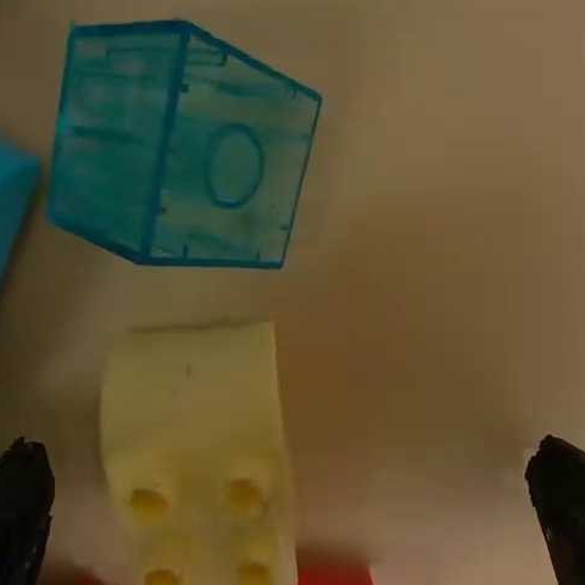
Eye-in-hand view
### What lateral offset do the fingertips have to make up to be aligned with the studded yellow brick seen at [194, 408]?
Left by 17 mm.

